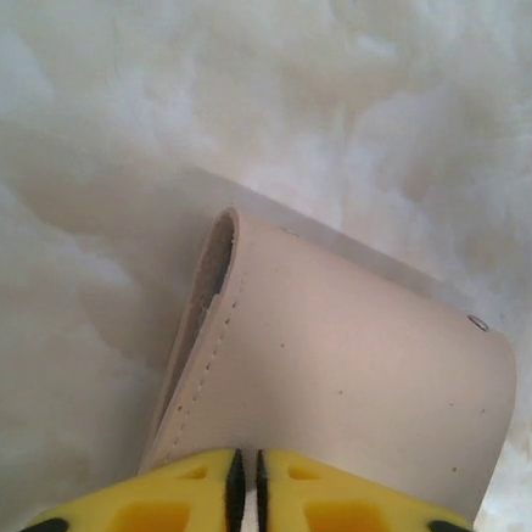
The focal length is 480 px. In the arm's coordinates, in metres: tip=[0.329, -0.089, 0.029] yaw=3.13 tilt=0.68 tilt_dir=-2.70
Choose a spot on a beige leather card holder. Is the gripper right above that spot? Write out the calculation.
Beige leather card holder: at (348, 378)
Where the gripper would land: (246, 471)
Gap right in the picture ≈ 0.023 m
Gap up in the picture ≈ 0.016 m
Picture right, in the arm's axes = (cos(yaw), sin(yaw)) = (cos(3.13), sin(3.13)) = (-1.000, 0.012)
Picture up, in the arm's axes = (-sin(yaw), cos(yaw)) = (-0.012, -1.000)
Move = gap right × picture right + gap up × picture up = 0.023 × (-1.000, 0.012) + 0.016 × (-0.012, -1.000) = (-0.023, -0.016) m
Target = tip + move = (0.329, -0.089) + (-0.023, -0.016) = (0.306, -0.105) m
Distance to move = √((-0.023)² + (-0.016)²) = 0.028 m
Lined up (within 0.02 m)? 0.028 ≥ 0.02, so no
